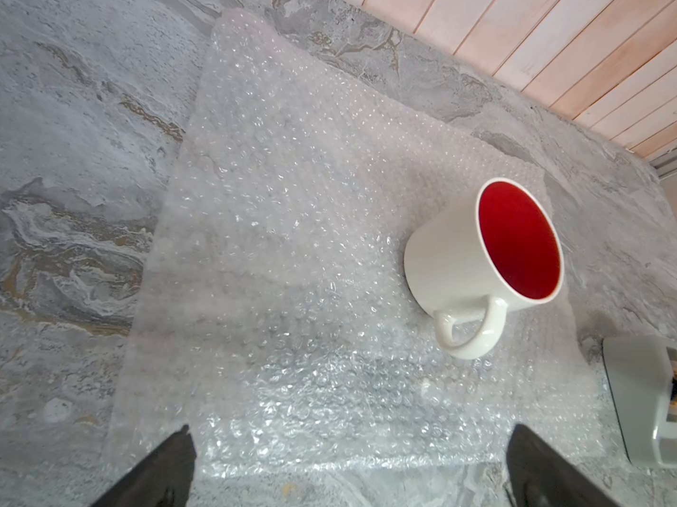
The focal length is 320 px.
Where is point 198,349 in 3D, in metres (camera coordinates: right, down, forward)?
(-0.079, 0.051, 0.182)

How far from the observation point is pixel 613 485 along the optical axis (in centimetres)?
27.8

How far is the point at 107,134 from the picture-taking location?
0.661ft

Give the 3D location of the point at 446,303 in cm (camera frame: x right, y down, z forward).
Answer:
(8.1, 3.5, 23.6)

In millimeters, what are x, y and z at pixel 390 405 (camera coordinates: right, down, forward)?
(36, 98, 217)

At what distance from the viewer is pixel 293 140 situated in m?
0.256

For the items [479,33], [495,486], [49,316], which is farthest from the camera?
[479,33]

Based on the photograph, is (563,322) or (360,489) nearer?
(360,489)

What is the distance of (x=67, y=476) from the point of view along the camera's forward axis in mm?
145

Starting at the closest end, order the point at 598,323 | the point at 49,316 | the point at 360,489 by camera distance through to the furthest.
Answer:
1. the point at 49,316
2. the point at 360,489
3. the point at 598,323

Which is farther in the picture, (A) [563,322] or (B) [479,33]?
(B) [479,33]

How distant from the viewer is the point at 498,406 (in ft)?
0.832

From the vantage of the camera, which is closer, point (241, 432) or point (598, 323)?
point (241, 432)

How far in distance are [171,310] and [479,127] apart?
1.219ft

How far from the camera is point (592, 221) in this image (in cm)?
42.2

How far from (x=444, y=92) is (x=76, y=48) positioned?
337 millimetres

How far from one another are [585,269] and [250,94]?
411 mm

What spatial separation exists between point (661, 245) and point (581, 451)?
410 millimetres

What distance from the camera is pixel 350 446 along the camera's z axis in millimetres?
198

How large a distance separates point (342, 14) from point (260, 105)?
0.167 m

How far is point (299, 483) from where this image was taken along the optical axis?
0.180 metres

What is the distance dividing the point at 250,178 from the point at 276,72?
103mm

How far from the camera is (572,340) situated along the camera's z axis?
321 millimetres
